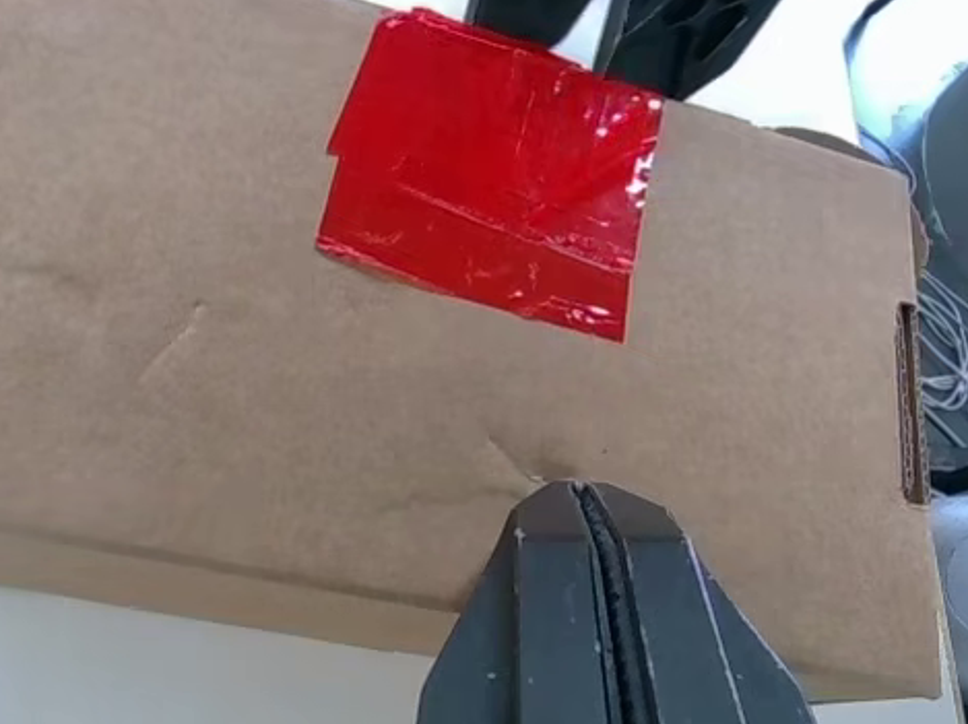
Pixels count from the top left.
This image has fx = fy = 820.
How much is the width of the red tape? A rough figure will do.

approx. 0.05 meters

